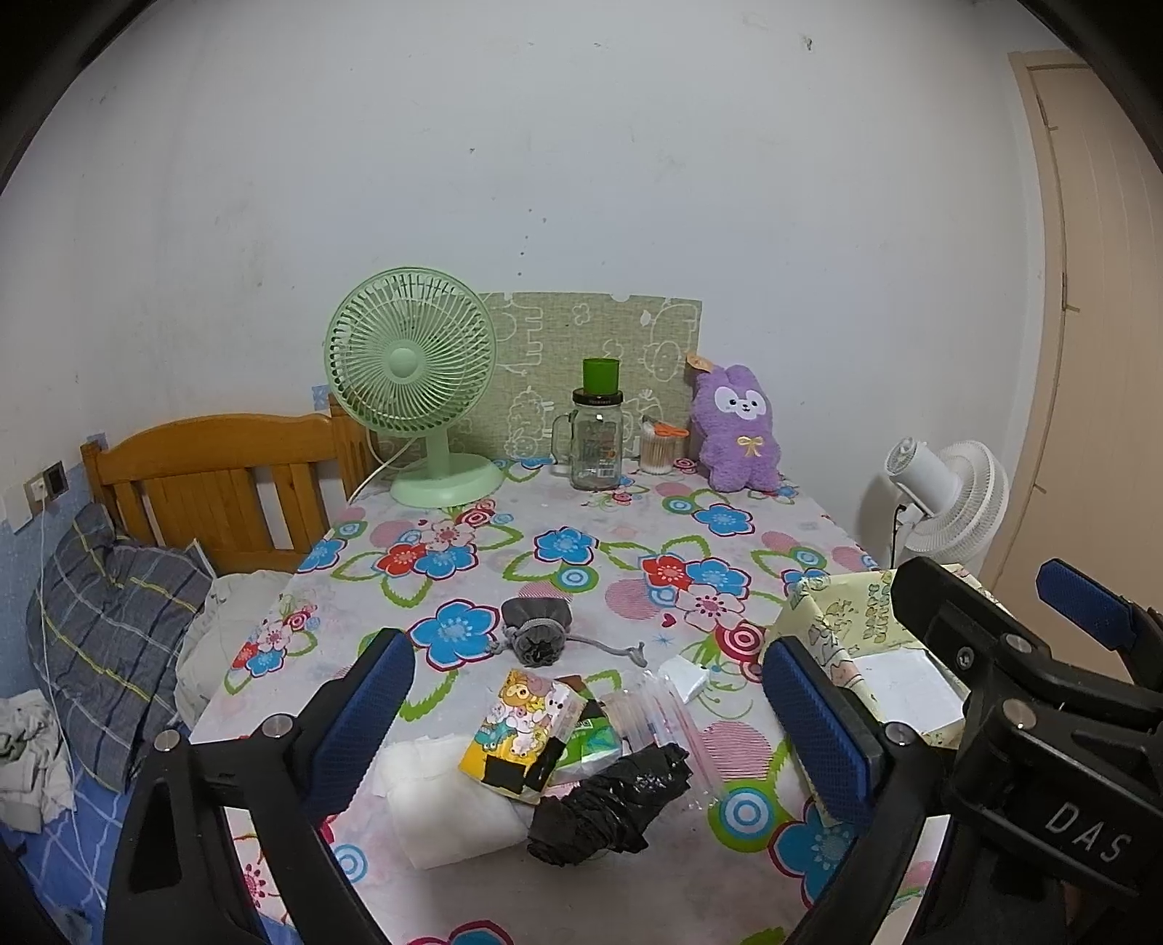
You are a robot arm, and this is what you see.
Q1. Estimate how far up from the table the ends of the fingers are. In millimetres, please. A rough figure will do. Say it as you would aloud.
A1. one hundred eighty-two millimetres

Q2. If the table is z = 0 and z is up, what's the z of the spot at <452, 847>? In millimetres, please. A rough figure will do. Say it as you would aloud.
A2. sixteen millimetres

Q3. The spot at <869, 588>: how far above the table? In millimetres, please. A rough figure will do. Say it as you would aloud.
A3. eighty-nine millimetres

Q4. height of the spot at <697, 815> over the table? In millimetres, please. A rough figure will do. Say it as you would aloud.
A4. zero millimetres

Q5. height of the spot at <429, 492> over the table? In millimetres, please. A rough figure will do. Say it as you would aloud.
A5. sixteen millimetres

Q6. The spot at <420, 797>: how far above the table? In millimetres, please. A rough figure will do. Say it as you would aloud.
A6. twenty-three millimetres

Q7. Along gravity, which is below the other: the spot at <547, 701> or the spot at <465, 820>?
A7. the spot at <465, 820>

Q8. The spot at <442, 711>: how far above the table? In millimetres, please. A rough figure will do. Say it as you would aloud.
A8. zero millimetres

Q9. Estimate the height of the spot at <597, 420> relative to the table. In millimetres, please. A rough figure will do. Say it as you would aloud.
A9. one hundred four millimetres

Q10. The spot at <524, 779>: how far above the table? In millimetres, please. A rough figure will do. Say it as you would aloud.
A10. forty-eight millimetres

